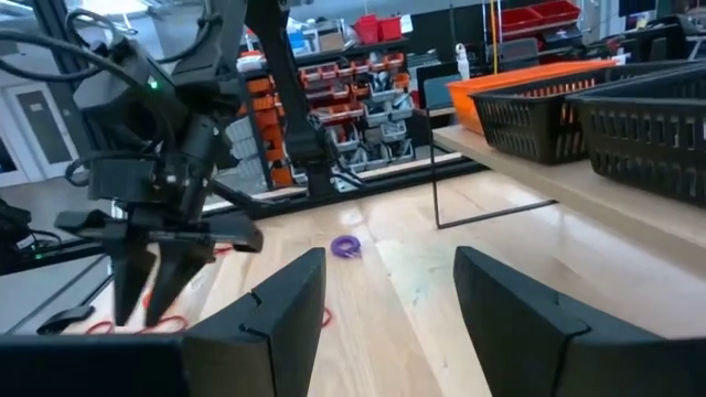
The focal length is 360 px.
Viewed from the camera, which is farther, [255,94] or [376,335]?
[255,94]

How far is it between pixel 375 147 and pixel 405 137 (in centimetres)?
20.9

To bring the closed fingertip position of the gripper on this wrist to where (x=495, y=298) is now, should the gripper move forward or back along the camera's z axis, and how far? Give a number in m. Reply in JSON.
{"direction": "back", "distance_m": 0.029}

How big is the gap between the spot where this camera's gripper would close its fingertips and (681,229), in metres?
0.149

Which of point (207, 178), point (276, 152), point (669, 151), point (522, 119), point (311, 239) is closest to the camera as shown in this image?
point (669, 151)

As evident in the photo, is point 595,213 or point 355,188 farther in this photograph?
point 355,188

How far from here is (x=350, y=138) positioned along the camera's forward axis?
7.700ft

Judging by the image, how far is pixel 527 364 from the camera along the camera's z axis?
0.069 m

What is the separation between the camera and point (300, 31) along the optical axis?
218.9 cm

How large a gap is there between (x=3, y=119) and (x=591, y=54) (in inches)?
250.55

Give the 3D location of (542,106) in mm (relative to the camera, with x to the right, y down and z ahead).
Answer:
(128, -65, 243)

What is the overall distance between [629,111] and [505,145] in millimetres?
125

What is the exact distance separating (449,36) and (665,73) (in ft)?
16.642

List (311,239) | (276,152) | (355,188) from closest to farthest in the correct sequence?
1. (311,239)
2. (355,188)
3. (276,152)

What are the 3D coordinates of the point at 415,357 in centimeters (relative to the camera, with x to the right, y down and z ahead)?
(5.2, 13.6, 31.0)

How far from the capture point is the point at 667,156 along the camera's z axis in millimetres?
176

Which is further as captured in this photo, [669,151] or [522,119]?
[522,119]

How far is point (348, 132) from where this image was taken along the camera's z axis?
2346mm

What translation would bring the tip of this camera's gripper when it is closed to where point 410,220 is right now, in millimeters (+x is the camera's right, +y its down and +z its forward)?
(81, 12, 476)

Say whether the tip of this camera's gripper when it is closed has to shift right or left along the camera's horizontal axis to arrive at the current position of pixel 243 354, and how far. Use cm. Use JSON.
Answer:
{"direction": "left", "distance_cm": 2.5}

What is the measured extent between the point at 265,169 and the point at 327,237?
2277 mm

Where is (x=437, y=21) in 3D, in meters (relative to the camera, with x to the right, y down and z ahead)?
(1.088, -2.369, 4.691)

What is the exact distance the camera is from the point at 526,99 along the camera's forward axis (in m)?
0.252

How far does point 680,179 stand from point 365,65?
2.183 m

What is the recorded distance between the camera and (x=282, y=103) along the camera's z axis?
63.6 centimetres

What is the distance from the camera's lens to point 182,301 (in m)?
0.468

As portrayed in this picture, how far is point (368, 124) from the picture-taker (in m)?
2.307
